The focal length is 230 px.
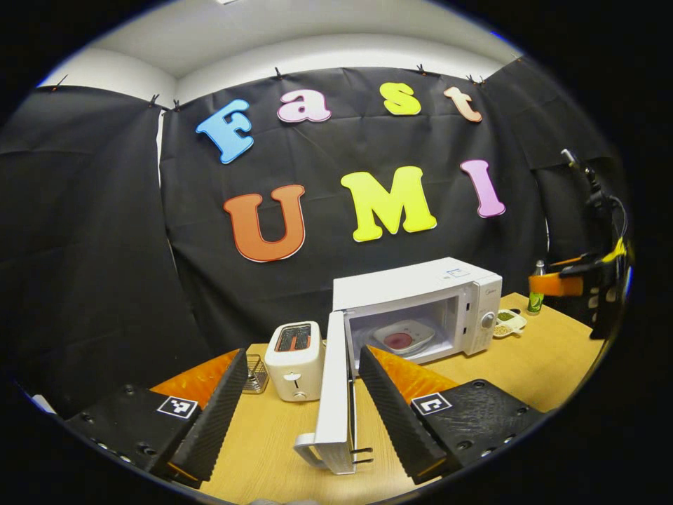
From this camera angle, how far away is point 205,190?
2.482 ft

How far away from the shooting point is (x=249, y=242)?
782 mm

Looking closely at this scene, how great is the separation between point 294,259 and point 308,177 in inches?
14.15

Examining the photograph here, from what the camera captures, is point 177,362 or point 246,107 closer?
point 177,362

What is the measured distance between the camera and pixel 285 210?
2.606ft

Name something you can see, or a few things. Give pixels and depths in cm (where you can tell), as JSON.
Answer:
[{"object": "white microwave", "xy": [414, 280], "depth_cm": 53.3}, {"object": "small wire rack", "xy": [255, 374]}, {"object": "white toaster", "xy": [296, 362], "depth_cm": 39.4}]

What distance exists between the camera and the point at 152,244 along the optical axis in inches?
24.67

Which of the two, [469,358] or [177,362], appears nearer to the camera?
[469,358]

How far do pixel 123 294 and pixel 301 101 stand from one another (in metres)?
1.123

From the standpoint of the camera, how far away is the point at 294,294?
0.801 meters

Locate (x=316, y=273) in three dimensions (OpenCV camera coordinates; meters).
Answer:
(-0.072, 0.086, 0.809)

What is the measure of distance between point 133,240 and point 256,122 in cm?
73.8

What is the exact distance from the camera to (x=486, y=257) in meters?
0.851

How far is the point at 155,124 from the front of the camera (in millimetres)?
624

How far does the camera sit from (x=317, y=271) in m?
0.809

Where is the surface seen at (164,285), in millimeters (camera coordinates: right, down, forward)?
(-634, 138, 645)

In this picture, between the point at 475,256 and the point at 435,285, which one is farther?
the point at 475,256

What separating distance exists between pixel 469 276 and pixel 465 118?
3.175 ft
